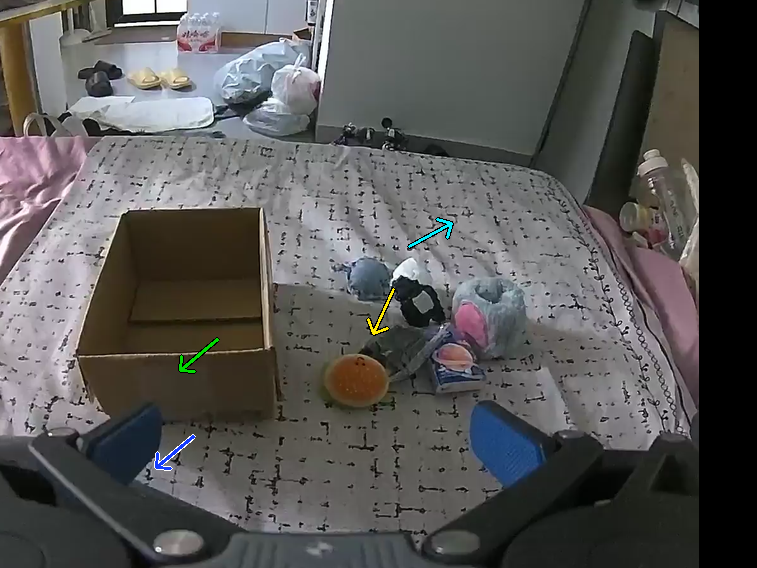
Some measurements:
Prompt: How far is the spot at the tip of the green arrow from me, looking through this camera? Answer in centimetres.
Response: 33.0 cm

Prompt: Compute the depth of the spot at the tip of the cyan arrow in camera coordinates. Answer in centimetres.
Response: 68.2 cm

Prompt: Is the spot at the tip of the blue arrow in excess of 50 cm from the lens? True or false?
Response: False

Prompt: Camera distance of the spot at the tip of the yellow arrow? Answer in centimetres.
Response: 49.8 cm

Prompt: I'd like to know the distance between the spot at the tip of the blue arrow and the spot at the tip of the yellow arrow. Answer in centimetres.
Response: 25.8 cm

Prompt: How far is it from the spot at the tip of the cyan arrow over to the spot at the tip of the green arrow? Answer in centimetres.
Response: 47.1 cm

